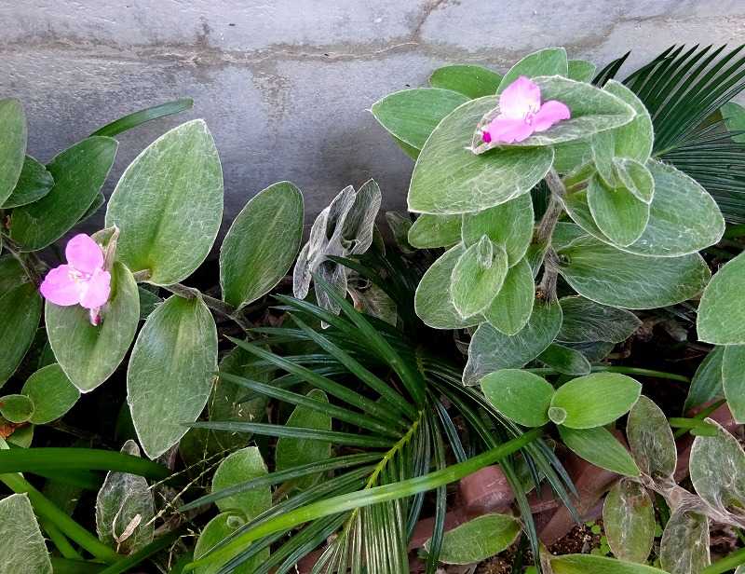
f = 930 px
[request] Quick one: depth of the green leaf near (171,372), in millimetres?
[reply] 409
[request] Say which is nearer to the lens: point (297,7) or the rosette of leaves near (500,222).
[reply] rosette of leaves near (500,222)
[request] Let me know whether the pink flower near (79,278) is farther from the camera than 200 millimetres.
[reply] yep
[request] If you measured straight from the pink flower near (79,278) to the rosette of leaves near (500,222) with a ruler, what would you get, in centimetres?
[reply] 16.6
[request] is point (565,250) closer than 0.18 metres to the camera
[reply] nope
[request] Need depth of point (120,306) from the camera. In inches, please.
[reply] 14.7
